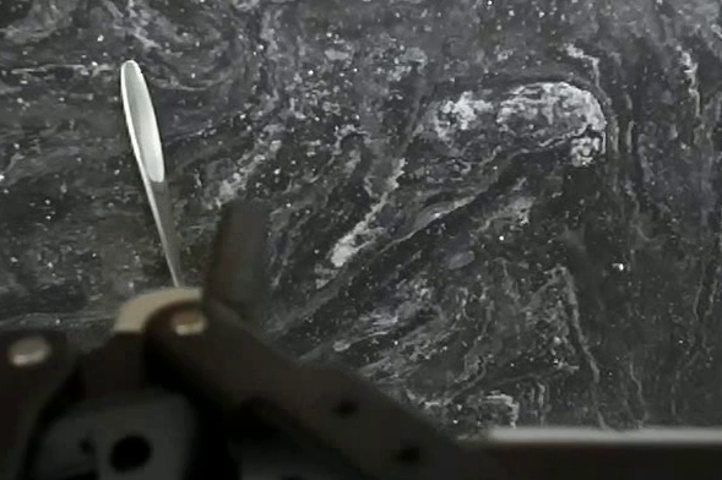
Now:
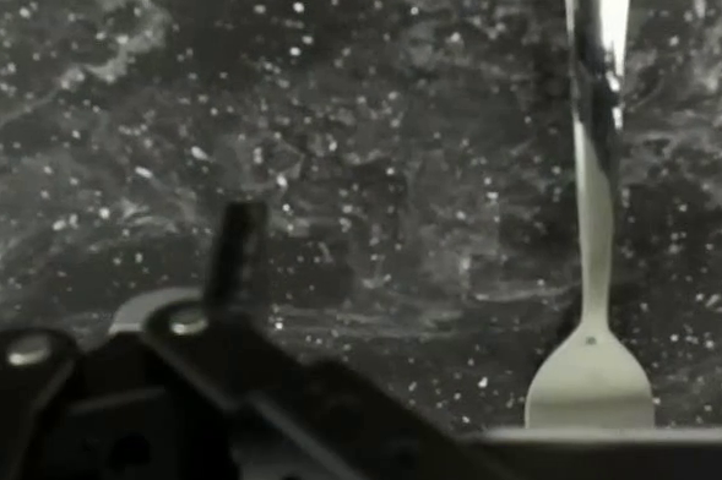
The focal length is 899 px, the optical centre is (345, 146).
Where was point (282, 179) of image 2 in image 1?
[50, 264]
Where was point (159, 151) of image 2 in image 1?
out of view
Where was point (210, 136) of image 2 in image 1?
[18, 252]
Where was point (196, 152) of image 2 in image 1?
[13, 259]
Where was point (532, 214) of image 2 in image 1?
[154, 262]
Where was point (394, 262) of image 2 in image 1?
[102, 289]
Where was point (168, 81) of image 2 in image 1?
out of view
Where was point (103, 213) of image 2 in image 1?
out of view
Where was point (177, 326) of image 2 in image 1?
on the gripper
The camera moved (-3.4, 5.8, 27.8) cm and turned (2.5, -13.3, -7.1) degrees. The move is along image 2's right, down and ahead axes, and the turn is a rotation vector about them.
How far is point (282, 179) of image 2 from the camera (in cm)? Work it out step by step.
Same point in image 1: (50, 264)
Lens distortion: small
Without the rotation = (50, 264) rotated by (-2.5, 13.3, 7.1) degrees = (253, 274)
Parallax in y = 274 - 179 = 95 px
Pixels from centre = 274 - 146 = 128 px
Depth = (focal length * move down - pixels from centre * move ahead) / parallax = (899 * 5.8 - 128 * 27.8) / 95 = (5214.2 - 3558.4) / 95 = 1655.8 / 95 = 17.4 cm
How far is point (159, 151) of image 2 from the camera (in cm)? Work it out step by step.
Same point in image 1: out of view, so can't triangulate
Depth ~ 17.2 cm
